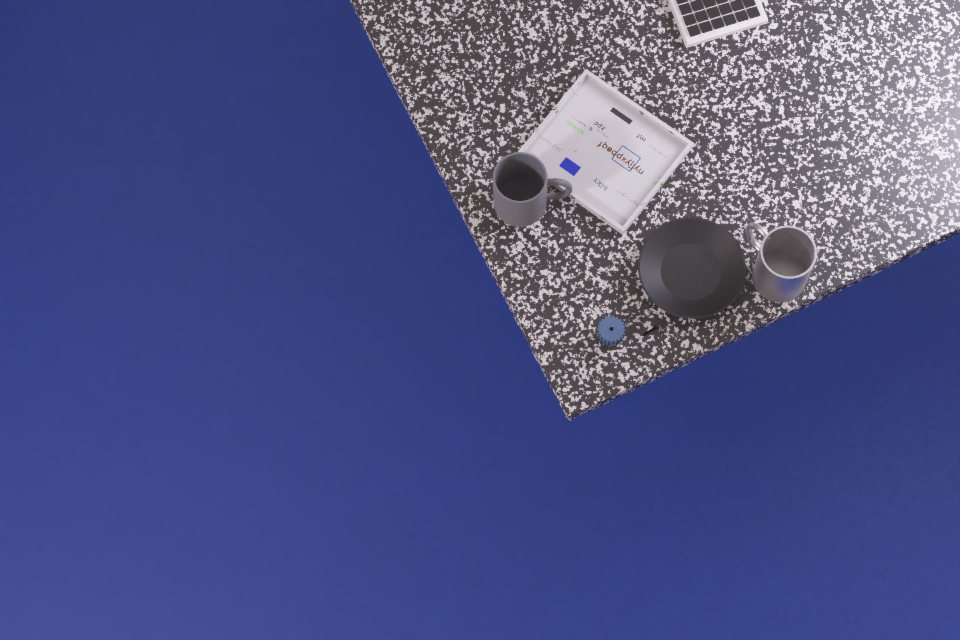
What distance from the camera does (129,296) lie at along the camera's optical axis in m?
3.761

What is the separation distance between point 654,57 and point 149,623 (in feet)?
4.761

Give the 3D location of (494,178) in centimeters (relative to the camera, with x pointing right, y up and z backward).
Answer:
(2.1, 20.1, -274.4)

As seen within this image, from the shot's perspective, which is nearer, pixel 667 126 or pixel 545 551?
pixel 667 126

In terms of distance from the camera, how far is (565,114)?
2.873 metres

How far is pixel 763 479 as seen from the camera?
142.67 inches

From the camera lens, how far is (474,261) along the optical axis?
148.36 inches

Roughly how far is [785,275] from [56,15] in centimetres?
183.4

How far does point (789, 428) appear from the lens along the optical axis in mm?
3653

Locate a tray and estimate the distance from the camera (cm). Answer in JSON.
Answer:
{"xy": [607, 150], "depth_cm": 285.4}

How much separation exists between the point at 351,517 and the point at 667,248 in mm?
1073

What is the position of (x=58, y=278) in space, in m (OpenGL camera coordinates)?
(-0.823, 0.081, -3.775)

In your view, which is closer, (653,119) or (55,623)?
(653,119)

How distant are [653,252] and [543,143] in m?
0.236

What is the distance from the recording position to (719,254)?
279.7cm

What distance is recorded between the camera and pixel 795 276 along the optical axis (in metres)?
2.680

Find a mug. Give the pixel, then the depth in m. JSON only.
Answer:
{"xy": [781, 261], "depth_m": 2.794}

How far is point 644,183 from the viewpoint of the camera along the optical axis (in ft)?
9.307
